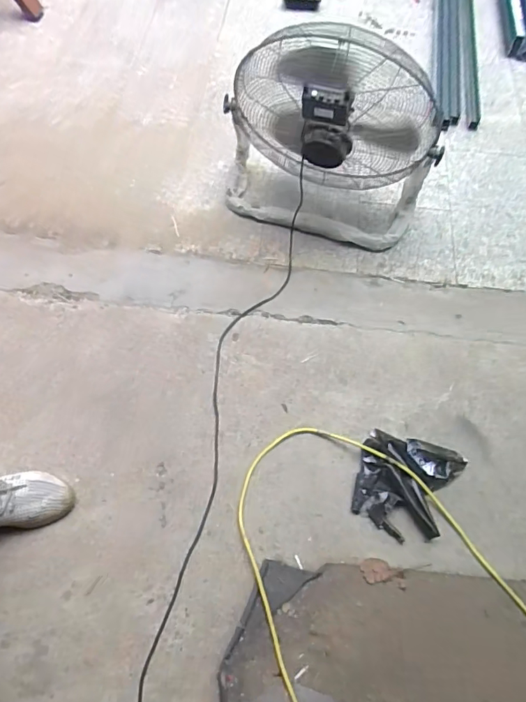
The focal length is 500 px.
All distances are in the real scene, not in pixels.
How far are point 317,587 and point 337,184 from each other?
3.802 feet

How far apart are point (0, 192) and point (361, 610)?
1.60 meters

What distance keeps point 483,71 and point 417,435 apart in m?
1.58

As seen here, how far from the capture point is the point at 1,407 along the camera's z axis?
1182 mm

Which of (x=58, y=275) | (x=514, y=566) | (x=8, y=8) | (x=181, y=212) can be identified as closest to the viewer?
(x=514, y=566)

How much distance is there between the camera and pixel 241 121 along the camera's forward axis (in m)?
1.46

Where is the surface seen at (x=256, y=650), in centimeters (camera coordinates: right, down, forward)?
(-1.3, 57.6, 95.4)

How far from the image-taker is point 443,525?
107.8 cm

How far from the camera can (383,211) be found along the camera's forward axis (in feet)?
5.28

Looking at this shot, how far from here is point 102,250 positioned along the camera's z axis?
1447mm

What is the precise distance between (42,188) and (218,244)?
626 mm

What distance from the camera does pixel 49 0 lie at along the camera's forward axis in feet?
7.00

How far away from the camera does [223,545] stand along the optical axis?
1.04m

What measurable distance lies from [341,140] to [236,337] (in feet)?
1.88

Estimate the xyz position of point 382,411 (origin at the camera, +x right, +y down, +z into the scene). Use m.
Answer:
(0.291, 0.147, 1.204)

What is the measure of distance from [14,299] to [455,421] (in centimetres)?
117.6

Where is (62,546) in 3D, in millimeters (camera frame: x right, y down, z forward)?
(-416, 404, 1026)

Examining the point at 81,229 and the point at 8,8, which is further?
the point at 8,8

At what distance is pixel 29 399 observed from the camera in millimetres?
1185

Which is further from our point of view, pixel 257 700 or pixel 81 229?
pixel 81 229

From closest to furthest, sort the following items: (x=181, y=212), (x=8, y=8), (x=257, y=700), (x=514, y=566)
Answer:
1. (x=257, y=700)
2. (x=514, y=566)
3. (x=181, y=212)
4. (x=8, y=8)

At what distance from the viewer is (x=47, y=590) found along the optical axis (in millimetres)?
973
